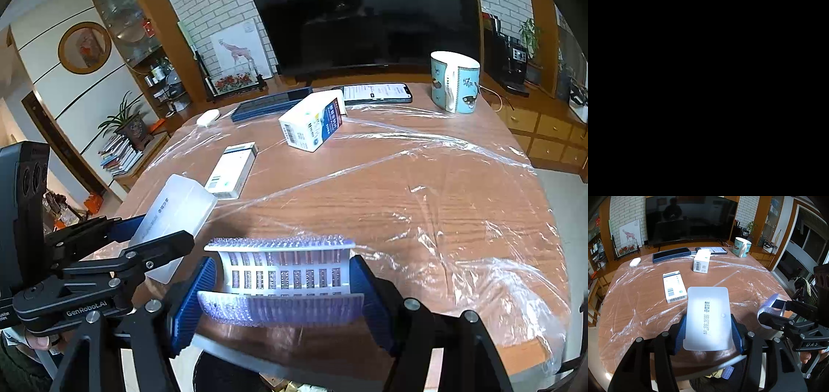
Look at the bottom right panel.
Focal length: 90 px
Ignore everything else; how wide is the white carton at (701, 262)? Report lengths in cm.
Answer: around 4.6 cm
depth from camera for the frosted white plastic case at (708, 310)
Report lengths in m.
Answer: around 0.105 m
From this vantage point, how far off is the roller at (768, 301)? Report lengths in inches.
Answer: around 4.7 in
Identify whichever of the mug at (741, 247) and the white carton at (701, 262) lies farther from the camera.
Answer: the mug
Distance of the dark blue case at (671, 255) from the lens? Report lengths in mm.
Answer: around 308 mm
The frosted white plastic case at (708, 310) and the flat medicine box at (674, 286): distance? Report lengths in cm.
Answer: around 14.2 cm
